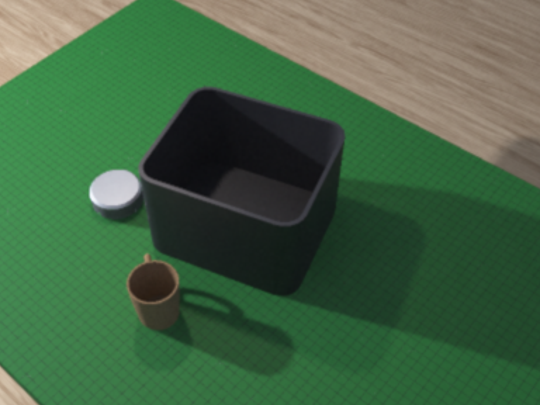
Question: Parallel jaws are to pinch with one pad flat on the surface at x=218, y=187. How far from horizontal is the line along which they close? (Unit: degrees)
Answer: 90

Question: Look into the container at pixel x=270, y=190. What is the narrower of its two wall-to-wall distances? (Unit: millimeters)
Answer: 201

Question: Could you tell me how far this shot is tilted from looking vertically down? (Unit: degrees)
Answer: 40

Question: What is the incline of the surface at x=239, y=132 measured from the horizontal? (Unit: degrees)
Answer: 90

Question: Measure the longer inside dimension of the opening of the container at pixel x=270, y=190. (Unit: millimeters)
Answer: 239

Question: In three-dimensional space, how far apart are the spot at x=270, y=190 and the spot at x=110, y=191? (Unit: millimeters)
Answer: 264

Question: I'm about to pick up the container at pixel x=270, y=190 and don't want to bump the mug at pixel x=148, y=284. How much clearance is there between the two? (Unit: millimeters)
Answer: 42

